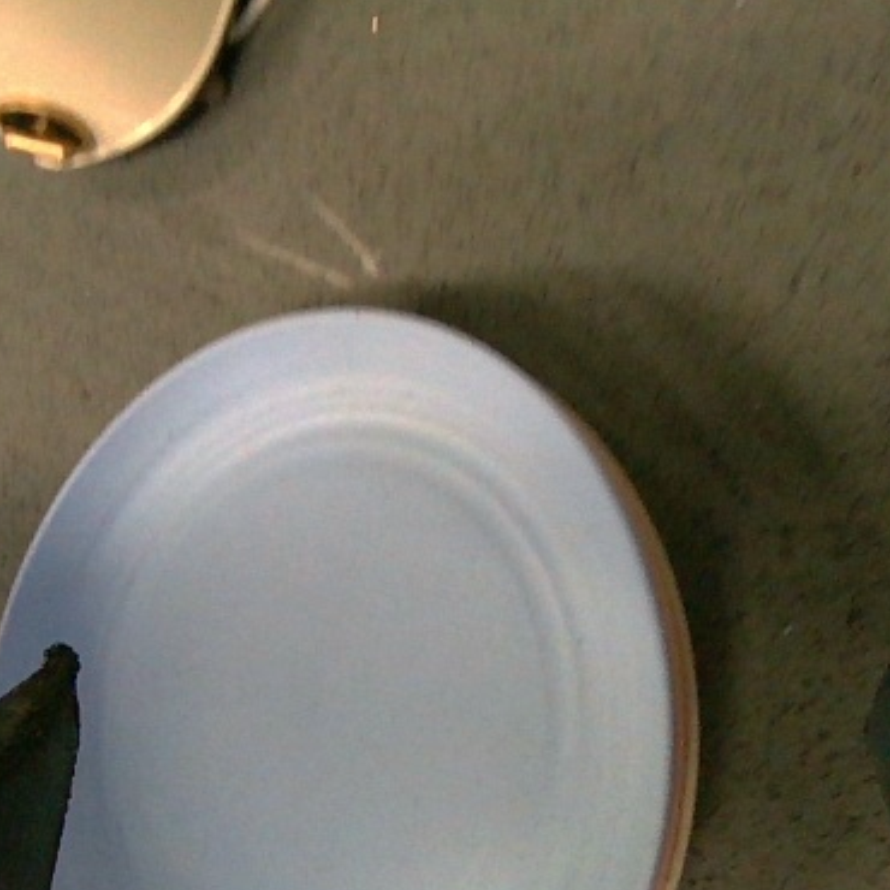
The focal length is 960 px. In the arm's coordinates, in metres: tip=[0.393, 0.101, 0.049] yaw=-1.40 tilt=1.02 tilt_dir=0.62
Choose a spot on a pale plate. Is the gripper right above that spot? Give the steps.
Pale plate: pixel (362, 597)
Going straight down, the gripper lands at: (797, 773)
Gap right in the image ~ -0.106 m
Gap up in the image ~ 0.049 m
Image right, in the arm's axes = (cos(yaw), sin(yaw)) = (cos(-1.40), sin(-1.40)) = (0.170, -0.985)
Image up, in the arm's axes = (-sin(yaw), cos(yaw)) = (0.985, 0.170)
Move = gap right * image right + gap up * image up = -0.106 * (0.170, -0.985) + 0.049 * (0.985, 0.170) = (0.030, 0.113) m
Goal = tip + move = (0.393, 0.101) + (0.030, 0.113) = (0.423, 0.214) m
Distance to move = sqrt(0.030**2 + 0.113**2) = 0.117 m
Lined up (within 0.02 m)? 0.117 >= 0.02, so no
